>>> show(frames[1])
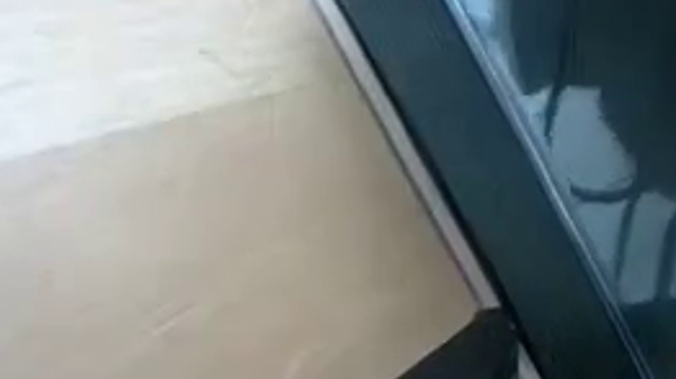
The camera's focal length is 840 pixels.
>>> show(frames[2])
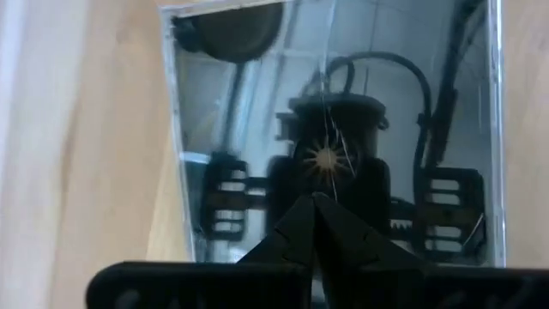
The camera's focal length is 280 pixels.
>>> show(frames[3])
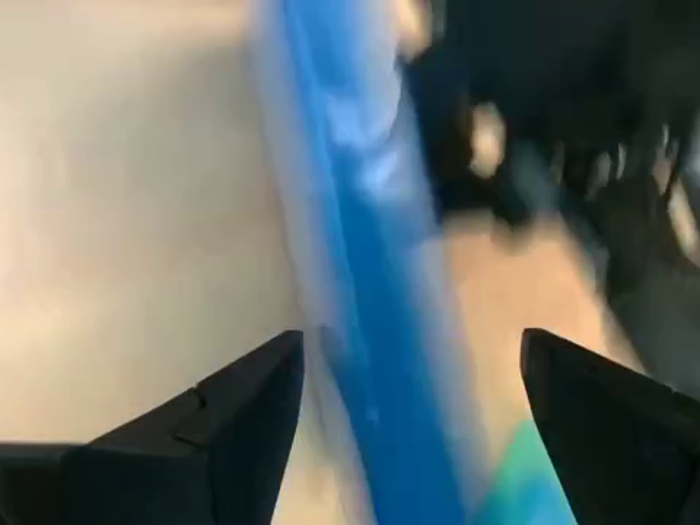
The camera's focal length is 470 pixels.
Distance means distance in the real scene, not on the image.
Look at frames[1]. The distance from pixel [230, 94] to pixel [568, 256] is 6.1 cm.
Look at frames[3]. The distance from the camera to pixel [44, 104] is 14.7 cm.
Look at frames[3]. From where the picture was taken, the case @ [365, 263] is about 12.0 cm away.
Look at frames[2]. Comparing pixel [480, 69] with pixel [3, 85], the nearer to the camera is pixel [480, 69].
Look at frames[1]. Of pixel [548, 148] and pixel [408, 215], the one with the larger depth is pixel [408, 215].
